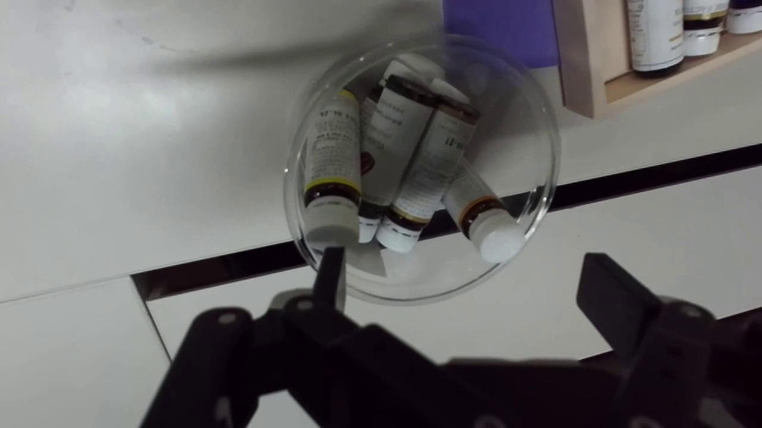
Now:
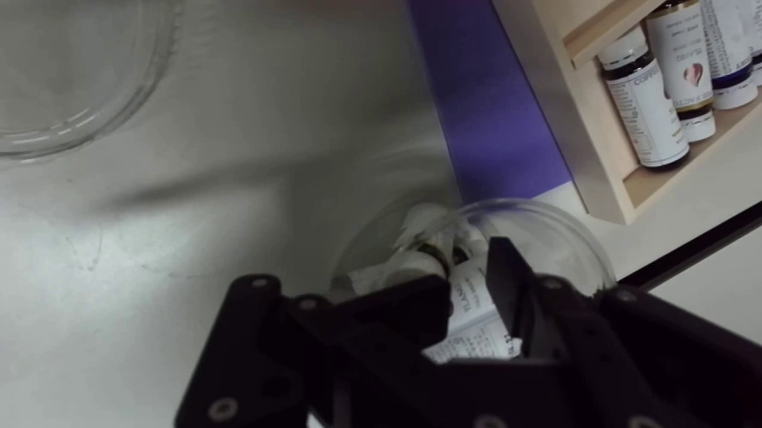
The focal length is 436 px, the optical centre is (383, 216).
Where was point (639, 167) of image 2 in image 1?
[629, 72]
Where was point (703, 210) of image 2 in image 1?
[679, 139]
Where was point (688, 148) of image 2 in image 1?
[681, 59]
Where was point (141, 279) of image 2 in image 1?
[115, 35]
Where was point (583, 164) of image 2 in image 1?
[572, 46]
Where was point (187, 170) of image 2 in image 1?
out of view
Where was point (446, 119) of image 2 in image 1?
out of view
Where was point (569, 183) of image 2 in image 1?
[555, 66]
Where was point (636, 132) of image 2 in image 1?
[636, 29]
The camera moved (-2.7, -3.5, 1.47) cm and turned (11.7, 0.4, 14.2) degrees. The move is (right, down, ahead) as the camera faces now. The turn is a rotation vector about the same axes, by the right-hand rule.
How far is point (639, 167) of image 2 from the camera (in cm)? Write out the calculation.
Same point in image 1: (629, 72)
Lens distortion: small
Corrected for the turn = (629, 72) rotated by (-11.7, -0.4, -14.2) degrees = (582, 114)
Parallax in x = 582 − 639 = -57 px
Pixels from centre = 582 − 383 = 199 px
Depth = (focal length × move right − pixels from centre × move ahead) ÷ parallax = (436 × (-2.7) − 199 × 1.47) ÷ (-57) = (-1177.2 − 292.53) ÷ (-57) = -1469.73 ÷ (-57) = 25.8 cm
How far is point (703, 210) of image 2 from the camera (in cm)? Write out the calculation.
Same point in image 1: (679, 139)
Lens distortion: small
Corrected for the turn = (679, 139) rotated by (-11.7, -0.4, -14.2) degrees = (649, 161)
Parallax in x = 649 − 703 = -54 px
Pixels from centre = 649 − 383 = 266 px
Depth = (focal length × move right − pixels from centre × move ahead) ÷ parallax = (436 × (-2.7) − 266 × 1.47) ÷ (-54) = (-1177.2 − 391.02) ÷ (-54) = -1568.22 ÷ (-54) = 29.0 cm
